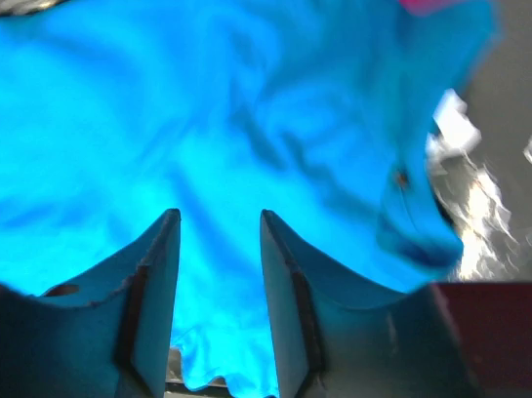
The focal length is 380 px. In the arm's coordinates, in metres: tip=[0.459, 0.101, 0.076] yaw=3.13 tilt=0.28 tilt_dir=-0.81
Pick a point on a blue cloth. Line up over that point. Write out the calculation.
Blue cloth: pixel (231, 85)
Going straight down, the gripper lands at: (245, 127)
Error right in the image ≈ -0.007 m
Error up in the image ≈ 0.023 m
Image right, in the arm's axes = (cos(yaw), sin(yaw)) = (cos(3.13), sin(3.13)) = (-1.000, 0.012)
Image up, in the arm's axes = (-sin(yaw), cos(yaw)) = (-0.012, -1.000)
Move = error right × image right + error up × image up = -0.007 × (-1.000, 0.012) + 0.023 × (-0.012, -1.000) = (0.007, -0.023) m
New position = tip + move = (0.459, 0.101) + (0.007, -0.023) = (0.466, 0.078) m
Distance to move = √(0.007² + (-0.023)²) = 0.024 m
Lined up already (within 0.02 m)? 0.024 ≥ 0.02, so no
